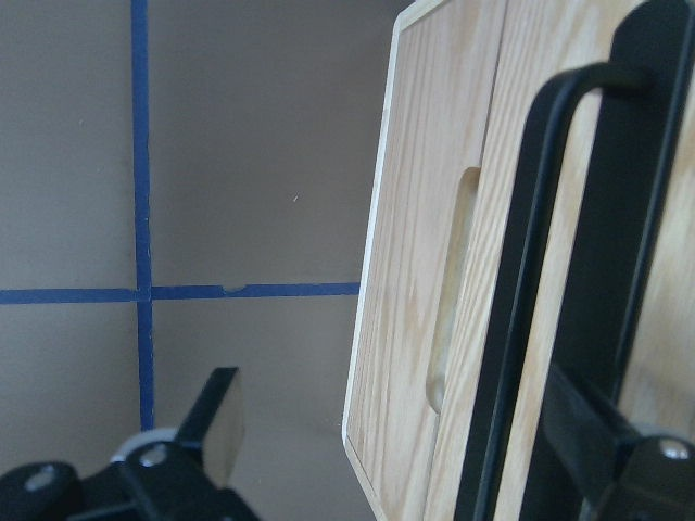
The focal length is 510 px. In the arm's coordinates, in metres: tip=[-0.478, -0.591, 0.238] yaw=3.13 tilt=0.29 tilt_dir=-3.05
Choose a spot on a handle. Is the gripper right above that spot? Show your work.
Handle: at (464, 208)
Where the gripper would land: (290, 258)
Offset right in the picture ≈ 0.067 m
Offset up in the picture ≈ 0.046 m
Picture right, in the arm's axes = (cos(yaw), sin(yaw)) = (cos(3.13), sin(3.13)) = (-1.000, 0.012)
Picture up, in the arm's axes = (-sin(yaw), cos(yaw)) = (-0.012, -1.000)
Move = offset right · picture right + offset up · picture up = 0.067 · (-1.000, 0.012) + 0.046 · (-0.012, -1.000) = (-0.068, -0.045) m
Goal = tip + move = (-0.478, -0.591) + (-0.068, -0.045) = (-0.546, -0.636) m
Length of the move = √((-0.068)² + (-0.045)²) = 0.082 m
Lined up (within 0.02 m)? 0.082 ≥ 0.02, so no
